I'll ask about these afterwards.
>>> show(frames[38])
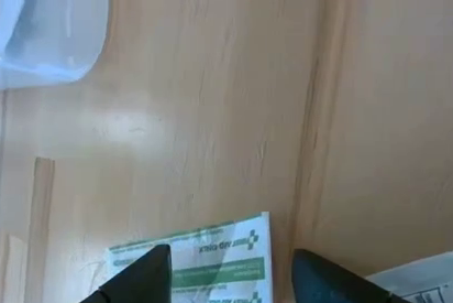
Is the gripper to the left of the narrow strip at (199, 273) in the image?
No.
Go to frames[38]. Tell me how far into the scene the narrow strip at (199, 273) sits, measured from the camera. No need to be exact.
Approximately 0.14 metres.
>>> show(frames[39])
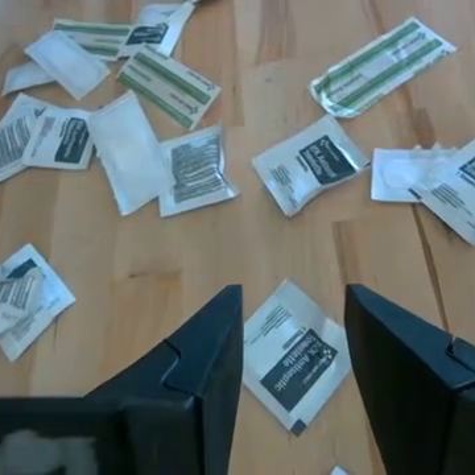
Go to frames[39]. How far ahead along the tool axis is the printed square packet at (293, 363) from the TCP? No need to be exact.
Approximately 0.08 metres.
